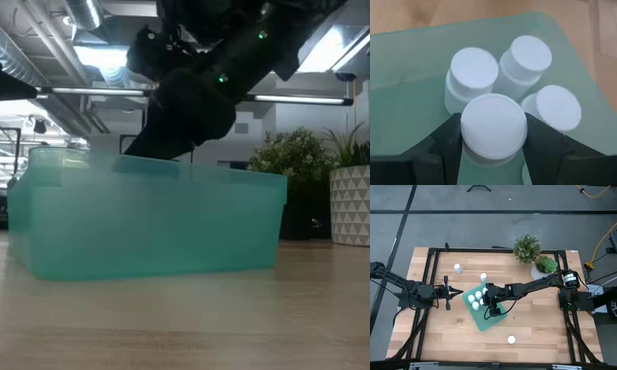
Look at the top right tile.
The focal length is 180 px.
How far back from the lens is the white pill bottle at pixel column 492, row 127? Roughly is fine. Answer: 9 cm
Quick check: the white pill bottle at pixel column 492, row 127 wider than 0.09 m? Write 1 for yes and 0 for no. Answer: 0
